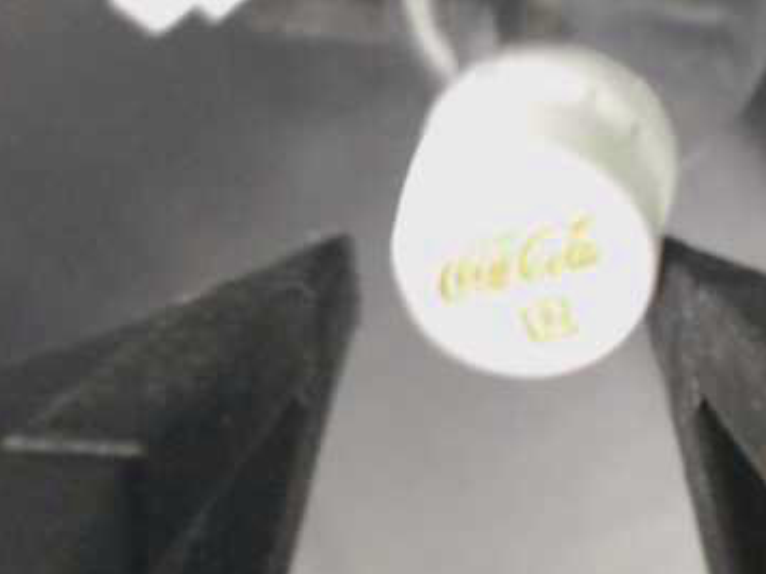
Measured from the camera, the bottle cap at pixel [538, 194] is 17 centimeters away.
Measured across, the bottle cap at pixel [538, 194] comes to 3 centimeters.
